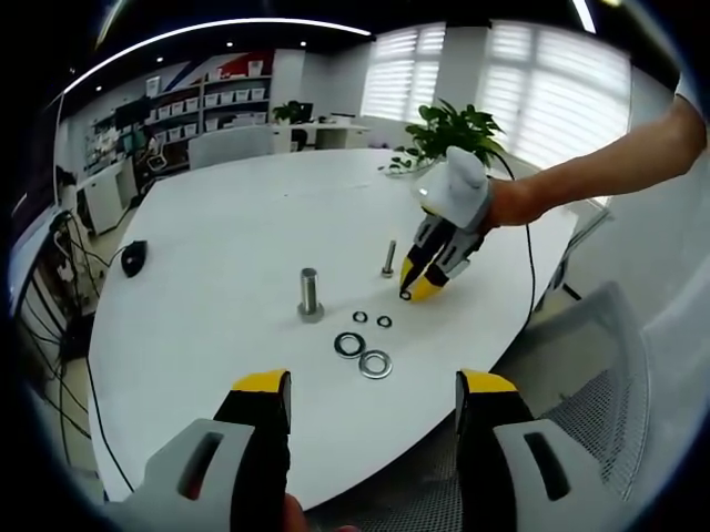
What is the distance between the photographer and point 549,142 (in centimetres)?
151.5

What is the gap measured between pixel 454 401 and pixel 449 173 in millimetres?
239

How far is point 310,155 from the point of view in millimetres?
1024

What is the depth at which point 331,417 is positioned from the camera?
19.2 cm

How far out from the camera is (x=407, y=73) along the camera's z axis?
98.00 inches

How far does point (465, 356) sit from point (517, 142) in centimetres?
256.4

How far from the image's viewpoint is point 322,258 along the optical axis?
383 millimetres

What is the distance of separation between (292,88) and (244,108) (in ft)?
3.142

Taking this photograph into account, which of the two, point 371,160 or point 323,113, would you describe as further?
point 323,113

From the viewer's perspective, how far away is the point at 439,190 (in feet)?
0.715

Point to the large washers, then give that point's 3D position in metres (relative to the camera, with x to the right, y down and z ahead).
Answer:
[376,364], at (0.011, 0.103, 0.246)

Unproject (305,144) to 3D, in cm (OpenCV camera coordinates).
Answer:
(-87.7, -182.0, 295.0)

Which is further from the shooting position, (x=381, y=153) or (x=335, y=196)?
(x=381, y=153)

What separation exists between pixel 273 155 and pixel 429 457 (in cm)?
123.0

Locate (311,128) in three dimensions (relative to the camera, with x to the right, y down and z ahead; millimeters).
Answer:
(-683, -1764, 2451)

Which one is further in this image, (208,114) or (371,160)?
(208,114)

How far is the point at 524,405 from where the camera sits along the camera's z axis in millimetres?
66

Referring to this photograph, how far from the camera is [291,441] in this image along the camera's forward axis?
0.540 ft
